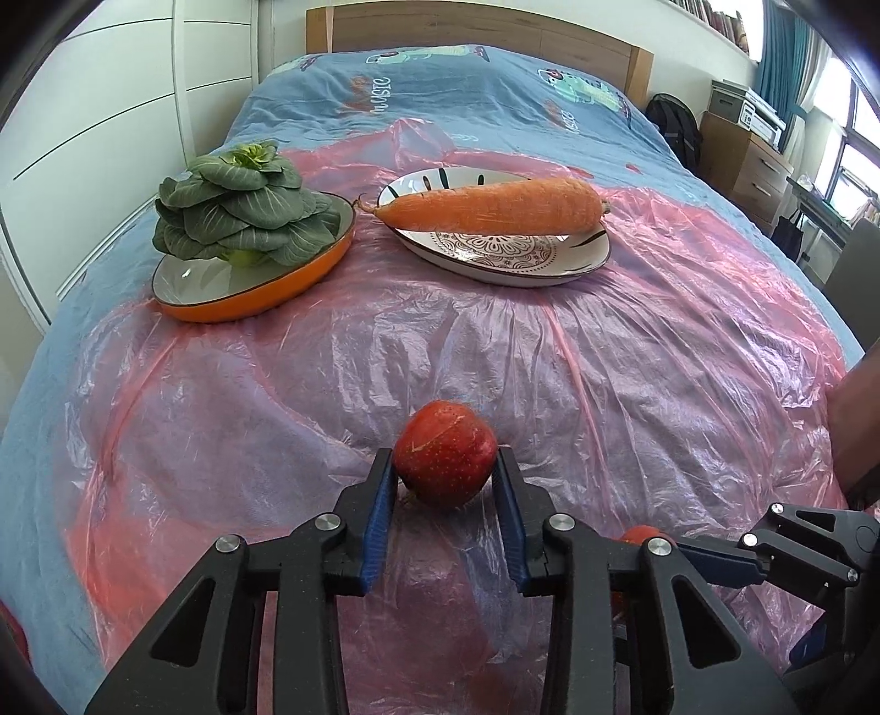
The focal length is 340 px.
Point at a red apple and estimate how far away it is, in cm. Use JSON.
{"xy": [444, 461], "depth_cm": 10.0}
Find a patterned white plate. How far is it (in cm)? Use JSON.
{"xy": [506, 258], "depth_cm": 23.8}
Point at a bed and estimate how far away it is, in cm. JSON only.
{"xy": [440, 99], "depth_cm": 65.2}
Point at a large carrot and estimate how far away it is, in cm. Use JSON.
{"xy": [489, 206], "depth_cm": 21.0}
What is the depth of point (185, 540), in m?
0.088
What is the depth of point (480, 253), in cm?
24.0
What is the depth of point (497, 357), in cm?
16.5
